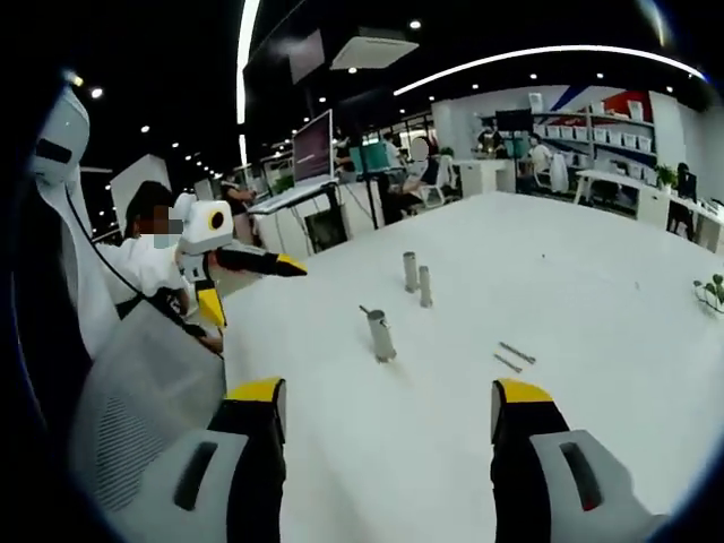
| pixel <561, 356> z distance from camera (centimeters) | 20.3 |
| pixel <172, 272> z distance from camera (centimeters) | 24.6 |
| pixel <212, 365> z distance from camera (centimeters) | 28.8 |
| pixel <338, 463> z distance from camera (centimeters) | 16.3 |
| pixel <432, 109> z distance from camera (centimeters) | 502.2 |
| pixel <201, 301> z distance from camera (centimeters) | 19.1 |
